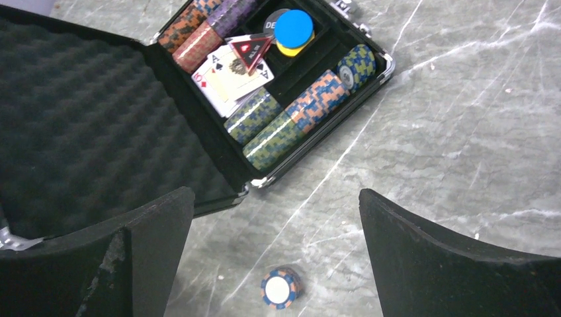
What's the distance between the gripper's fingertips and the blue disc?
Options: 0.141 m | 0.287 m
0.287 m

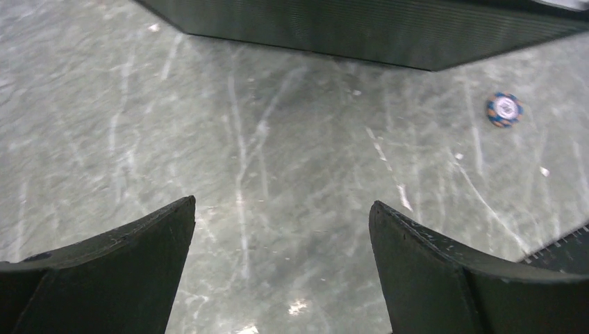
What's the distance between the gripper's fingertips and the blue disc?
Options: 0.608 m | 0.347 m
0.347 m

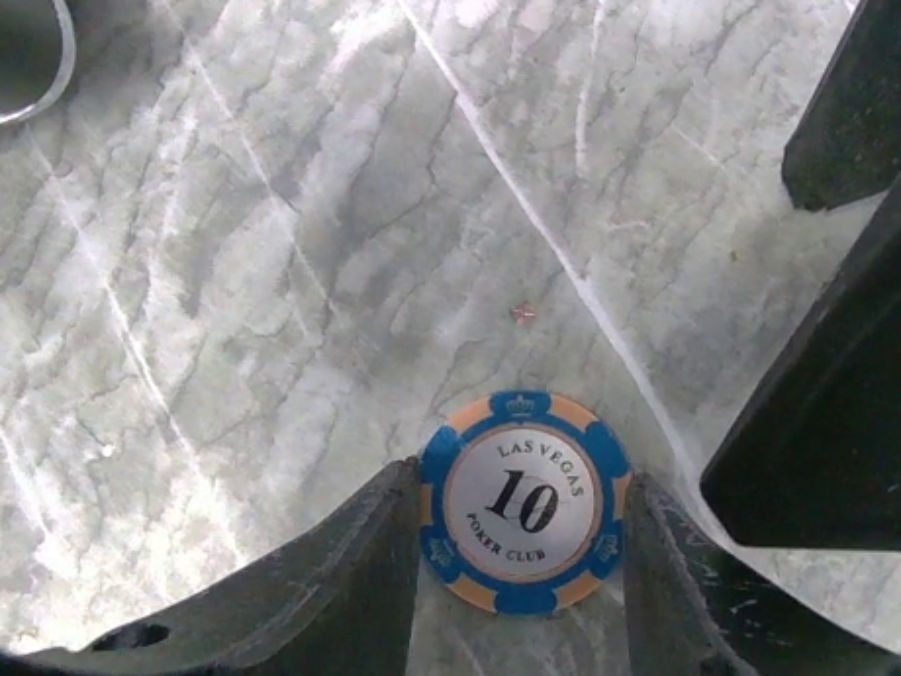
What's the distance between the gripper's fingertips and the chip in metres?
0.004 m

